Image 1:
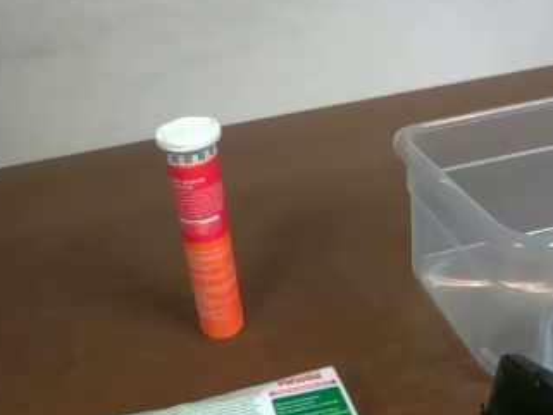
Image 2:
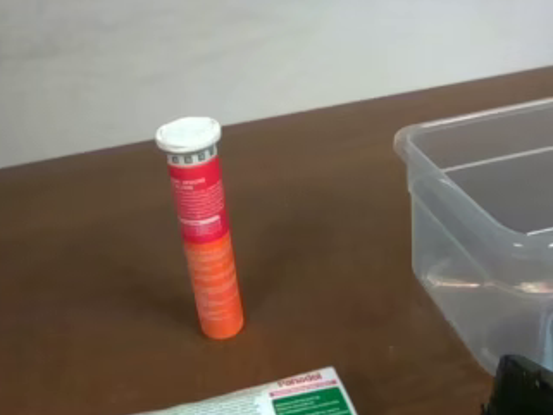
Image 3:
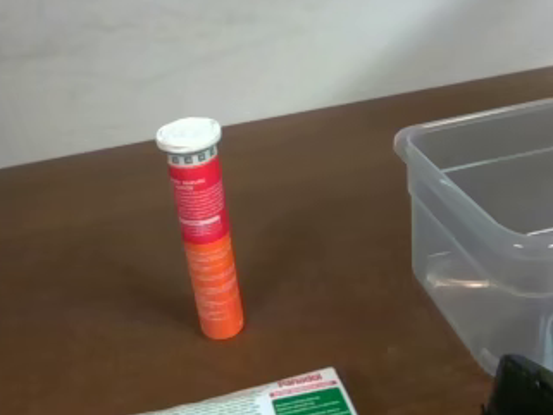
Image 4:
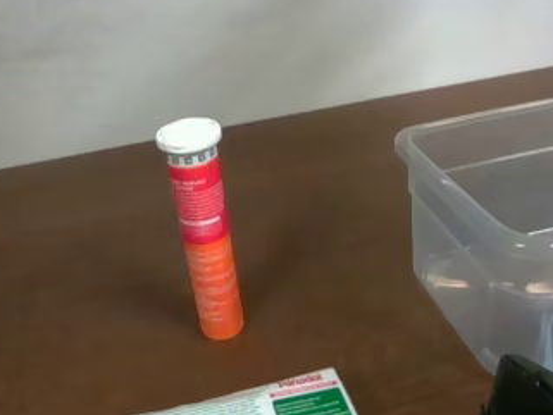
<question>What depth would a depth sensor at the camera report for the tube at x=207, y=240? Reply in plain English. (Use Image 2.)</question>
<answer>It's roughly 31.0 cm from the lens.</answer>
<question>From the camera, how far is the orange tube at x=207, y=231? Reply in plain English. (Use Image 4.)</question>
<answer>30.7 cm from the camera.</answer>
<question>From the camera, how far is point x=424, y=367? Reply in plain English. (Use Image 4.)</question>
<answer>About 32.1 cm.</answer>
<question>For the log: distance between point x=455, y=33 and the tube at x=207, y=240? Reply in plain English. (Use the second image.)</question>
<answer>~46.5 cm</answer>
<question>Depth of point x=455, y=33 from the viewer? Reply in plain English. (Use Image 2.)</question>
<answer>Point x=455, y=33 sits about 64.6 cm away.</answer>
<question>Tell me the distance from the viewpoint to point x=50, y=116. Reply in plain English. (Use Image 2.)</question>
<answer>Somewhere near 58.8 cm.</answer>
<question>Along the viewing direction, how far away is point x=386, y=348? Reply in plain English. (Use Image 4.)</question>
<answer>I'd estimate 33.4 cm.</answer>
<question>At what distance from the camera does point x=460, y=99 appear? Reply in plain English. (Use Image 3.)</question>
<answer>Approximately 63.5 cm.</answer>
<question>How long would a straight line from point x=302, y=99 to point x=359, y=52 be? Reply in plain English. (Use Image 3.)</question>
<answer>They're about 8.1 cm apart.</answer>
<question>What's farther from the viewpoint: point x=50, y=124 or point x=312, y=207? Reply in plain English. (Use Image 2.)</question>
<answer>The more distant is point x=50, y=124.</answer>
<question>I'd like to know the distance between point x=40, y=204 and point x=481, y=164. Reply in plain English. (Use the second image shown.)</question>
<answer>38.9 cm</answer>
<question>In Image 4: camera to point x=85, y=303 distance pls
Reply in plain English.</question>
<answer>39.0 cm.</answer>
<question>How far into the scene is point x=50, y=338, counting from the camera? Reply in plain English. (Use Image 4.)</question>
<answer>Close to 36.4 cm.</answer>
